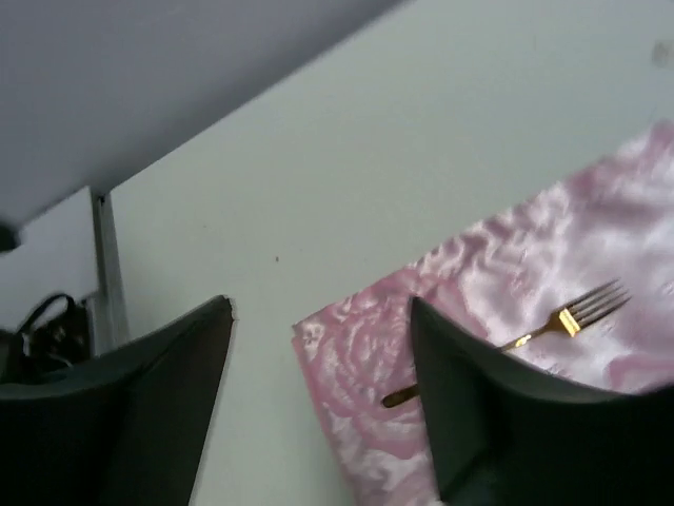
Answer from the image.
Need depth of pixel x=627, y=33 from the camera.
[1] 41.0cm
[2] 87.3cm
1

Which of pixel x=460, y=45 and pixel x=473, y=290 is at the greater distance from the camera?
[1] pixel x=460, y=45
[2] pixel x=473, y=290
1

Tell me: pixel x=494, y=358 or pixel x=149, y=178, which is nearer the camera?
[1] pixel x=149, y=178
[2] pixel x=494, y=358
2

